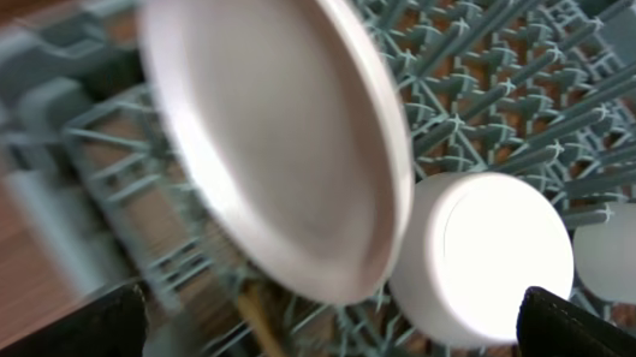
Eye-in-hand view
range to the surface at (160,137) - 282mm
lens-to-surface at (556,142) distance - 326mm
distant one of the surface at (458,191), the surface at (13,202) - The surface at (13,202)
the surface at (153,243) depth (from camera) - 271mm
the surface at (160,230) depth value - 274mm
